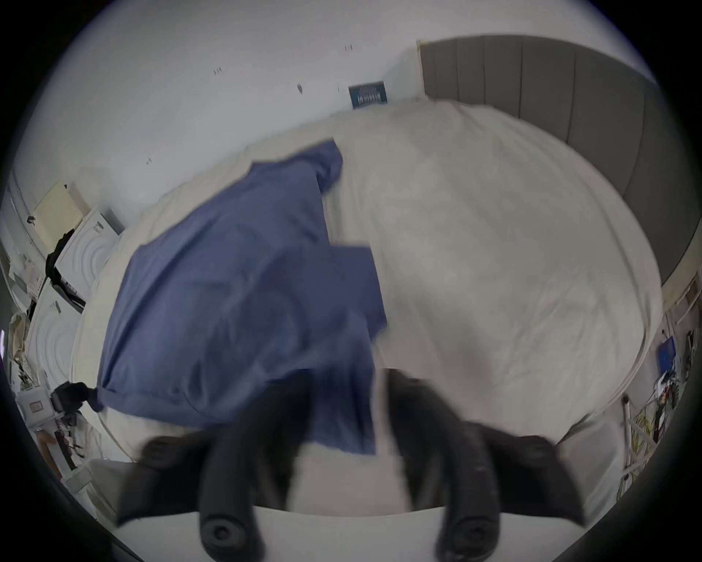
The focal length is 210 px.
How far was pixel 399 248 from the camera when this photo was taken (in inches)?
8.34

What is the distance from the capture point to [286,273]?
0.715 feet

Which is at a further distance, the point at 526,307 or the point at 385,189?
the point at 385,189

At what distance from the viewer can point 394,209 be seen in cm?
24.6

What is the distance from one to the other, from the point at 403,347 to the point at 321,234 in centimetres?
15.9

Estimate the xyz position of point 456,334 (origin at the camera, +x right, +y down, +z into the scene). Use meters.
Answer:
(0.087, 0.044, 0.155)

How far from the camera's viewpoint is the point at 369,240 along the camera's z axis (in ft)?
0.748

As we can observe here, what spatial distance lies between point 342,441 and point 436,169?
35.4 cm

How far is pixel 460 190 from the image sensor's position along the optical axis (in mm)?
240

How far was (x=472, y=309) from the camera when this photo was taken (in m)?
0.161

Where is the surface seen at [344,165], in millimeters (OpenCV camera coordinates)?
(-11, -205, 330)

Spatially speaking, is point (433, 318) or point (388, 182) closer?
point (433, 318)

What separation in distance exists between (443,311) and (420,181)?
0.643 ft

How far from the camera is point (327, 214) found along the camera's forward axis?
0.886 feet

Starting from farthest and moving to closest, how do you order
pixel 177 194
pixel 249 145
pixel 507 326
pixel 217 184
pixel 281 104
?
pixel 249 145
pixel 281 104
pixel 177 194
pixel 217 184
pixel 507 326

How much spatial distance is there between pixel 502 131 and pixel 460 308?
45.4 cm

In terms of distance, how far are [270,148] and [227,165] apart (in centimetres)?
20.0

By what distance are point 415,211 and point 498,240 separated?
0.105 meters

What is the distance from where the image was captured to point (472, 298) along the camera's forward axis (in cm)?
16.6

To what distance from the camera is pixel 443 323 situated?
0.162 m

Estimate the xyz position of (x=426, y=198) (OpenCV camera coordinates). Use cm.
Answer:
(9.8, -10.8, 24.4)

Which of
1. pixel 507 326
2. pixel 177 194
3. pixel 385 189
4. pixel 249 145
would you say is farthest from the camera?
pixel 249 145

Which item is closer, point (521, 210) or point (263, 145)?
point (521, 210)
